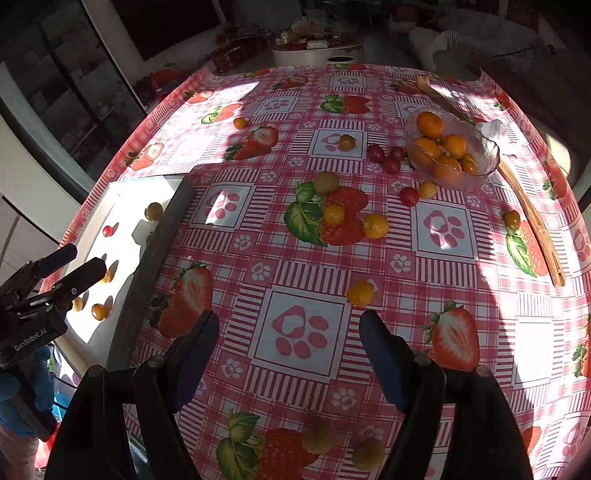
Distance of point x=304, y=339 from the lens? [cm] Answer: 17.6 centimeters.
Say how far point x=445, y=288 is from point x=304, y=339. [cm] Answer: 13.3 centimeters.
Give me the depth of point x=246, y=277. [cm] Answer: 21.5 centimeters.
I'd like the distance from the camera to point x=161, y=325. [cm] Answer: 20.2 centimeters.
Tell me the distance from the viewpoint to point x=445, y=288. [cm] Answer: 17.3 centimeters.
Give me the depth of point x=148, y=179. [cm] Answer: 28.5 centimeters.
